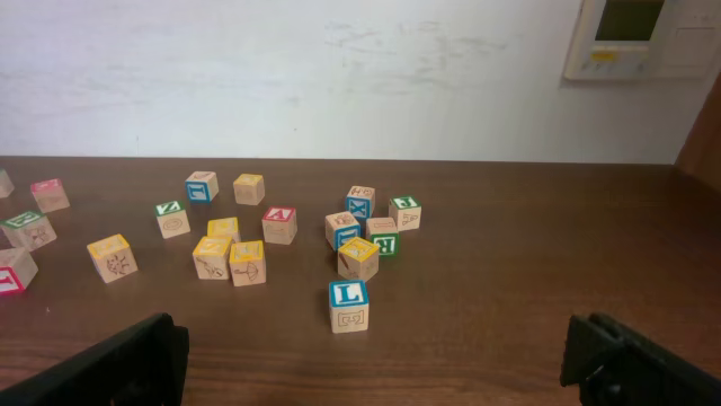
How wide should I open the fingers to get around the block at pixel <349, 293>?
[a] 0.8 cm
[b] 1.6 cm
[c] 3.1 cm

[c] 3.1 cm

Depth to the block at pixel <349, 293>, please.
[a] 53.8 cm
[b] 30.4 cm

[b] 30.4 cm

